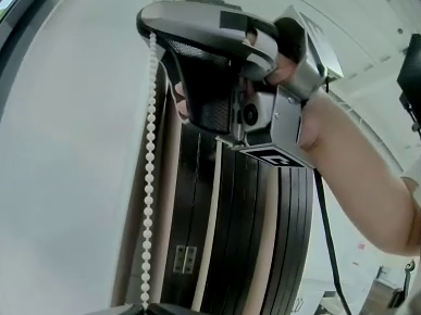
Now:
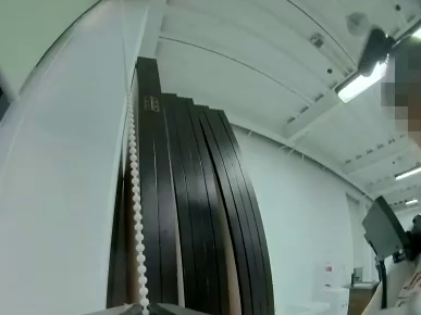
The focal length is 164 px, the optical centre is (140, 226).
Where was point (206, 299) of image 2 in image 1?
[244, 169]
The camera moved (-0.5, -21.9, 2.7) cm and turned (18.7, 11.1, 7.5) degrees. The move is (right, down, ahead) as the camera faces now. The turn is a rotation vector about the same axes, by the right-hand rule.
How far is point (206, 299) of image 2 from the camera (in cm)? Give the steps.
In image 1: (244, 169)
Lens distortion: too large to triangulate
Estimated depth ~ 37.3 cm
